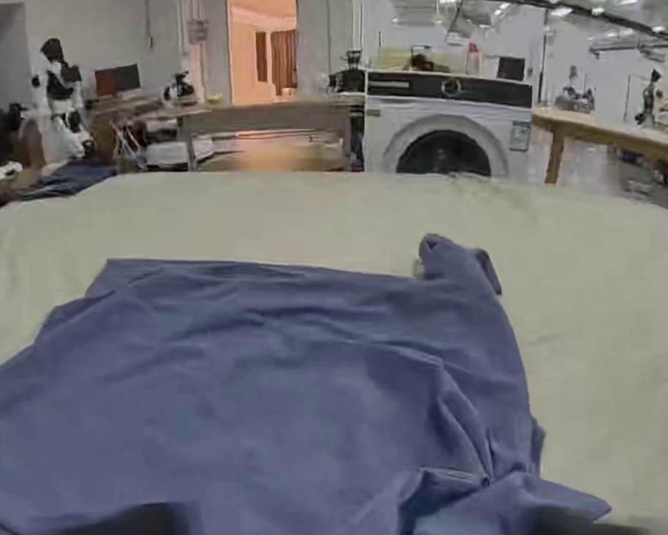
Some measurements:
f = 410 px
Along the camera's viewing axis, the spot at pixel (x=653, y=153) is 118.3 cm out.
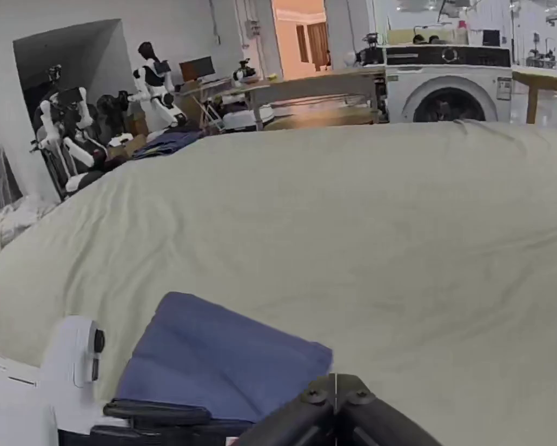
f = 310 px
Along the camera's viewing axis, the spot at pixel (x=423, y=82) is 119.0 cm out.
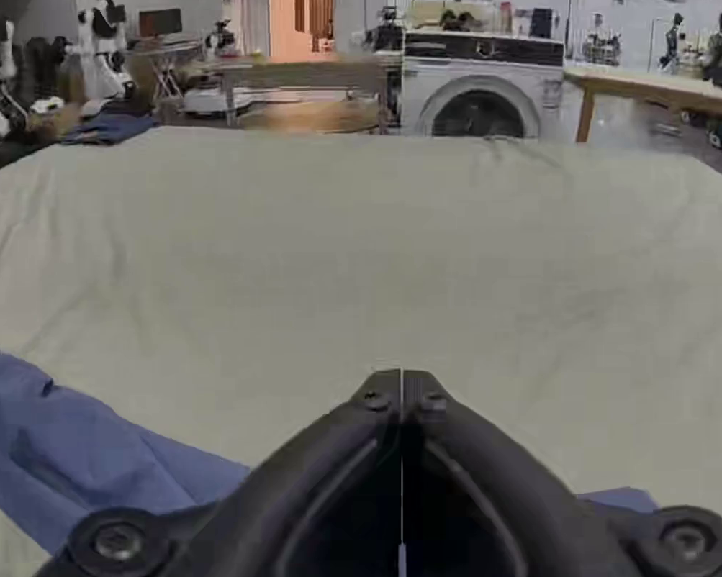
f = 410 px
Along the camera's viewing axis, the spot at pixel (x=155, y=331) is 40.8 cm out.
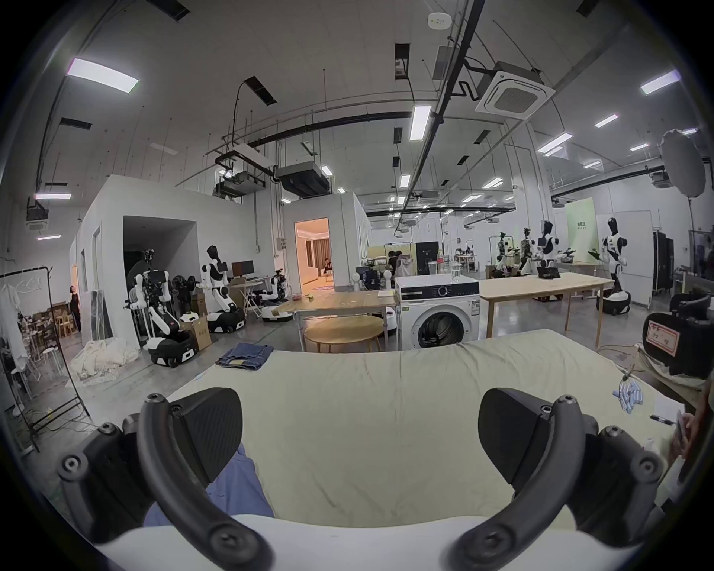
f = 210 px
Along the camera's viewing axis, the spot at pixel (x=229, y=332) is 322.3 cm out.
